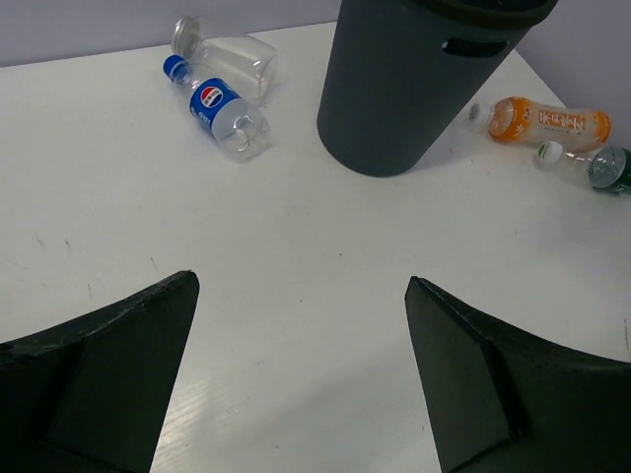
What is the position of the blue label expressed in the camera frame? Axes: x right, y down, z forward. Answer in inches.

-4.7, -6.7, 17.6

